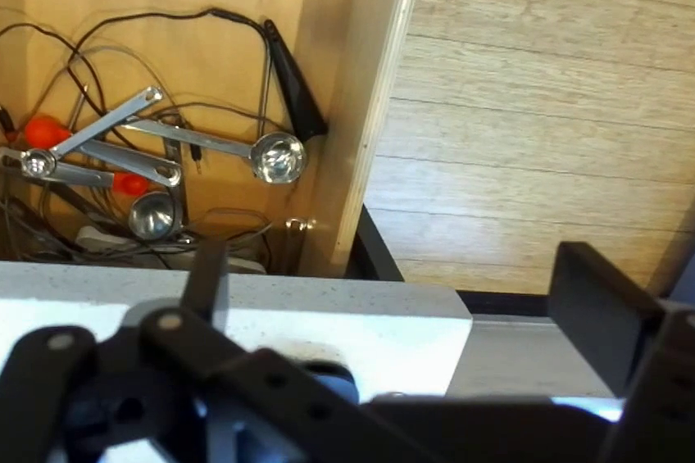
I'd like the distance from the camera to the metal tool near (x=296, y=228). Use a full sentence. The camera sees the metal tool near (x=296, y=228) at a depth of 50.7 centimetres.
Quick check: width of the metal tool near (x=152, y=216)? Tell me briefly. In reality, the metal tool near (x=152, y=216) is 3.9 centimetres wide.
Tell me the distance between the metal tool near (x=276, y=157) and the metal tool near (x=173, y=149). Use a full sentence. The distance of the metal tool near (x=276, y=157) from the metal tool near (x=173, y=149) is about 7.8 centimetres.
